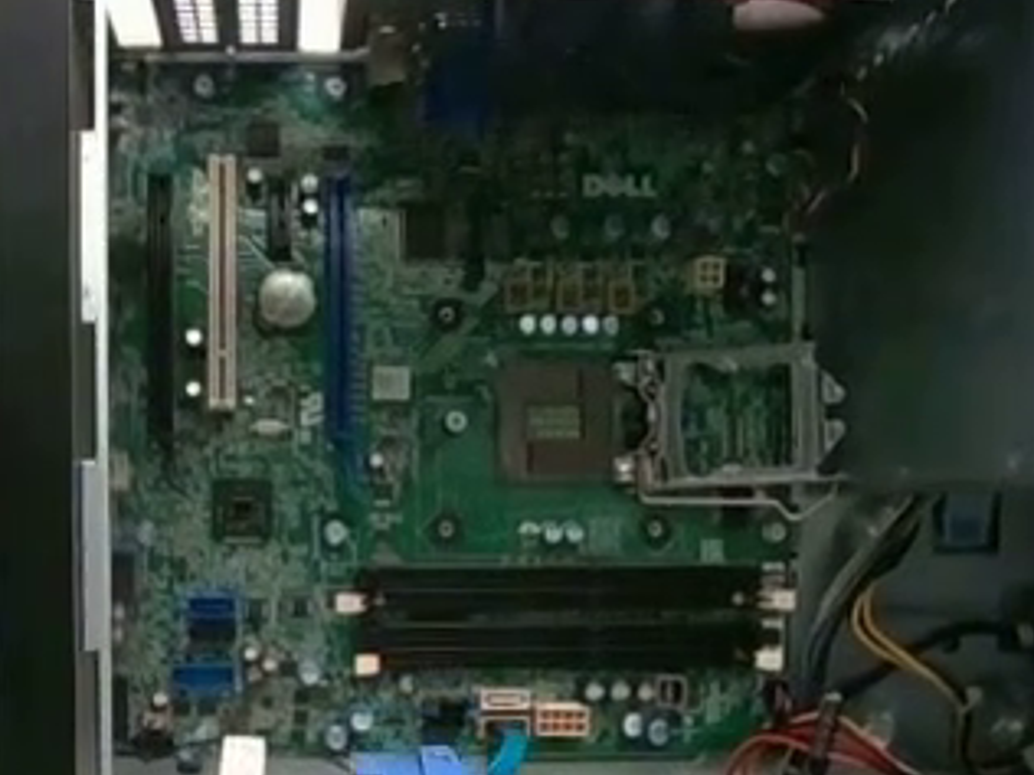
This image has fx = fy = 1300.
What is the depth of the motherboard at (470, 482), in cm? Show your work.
Real span ≈ 21.7 cm
Edges: (468, 746), (473, 131)
Span in pixels = √((473 - 468)² + (746 - 131)²) = 615 px
Depth = focal length · real span / span in pixels = 1300 · 21.7 / 615 = 45.9 cm
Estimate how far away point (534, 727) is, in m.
0.458
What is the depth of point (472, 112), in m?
0.442
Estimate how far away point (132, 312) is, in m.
0.449
